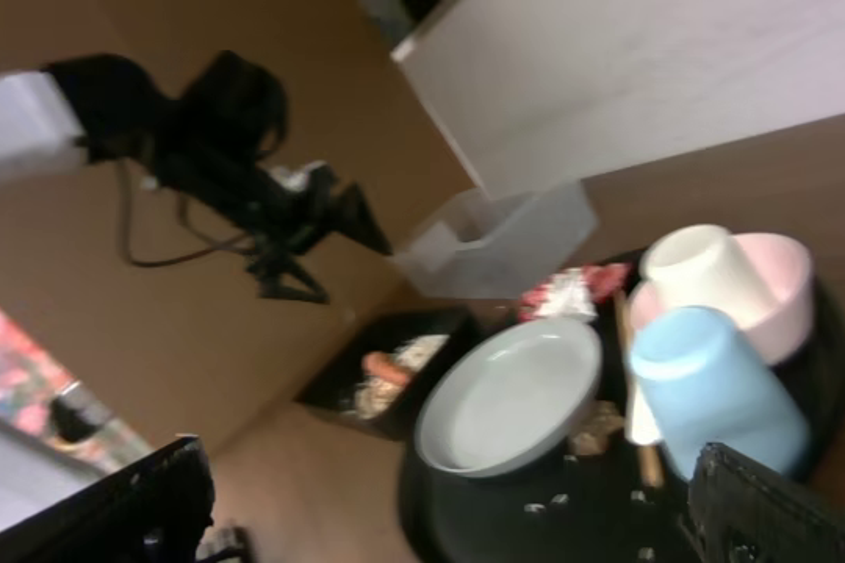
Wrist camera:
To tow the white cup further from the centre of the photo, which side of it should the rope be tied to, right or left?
right
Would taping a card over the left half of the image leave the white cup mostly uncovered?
yes
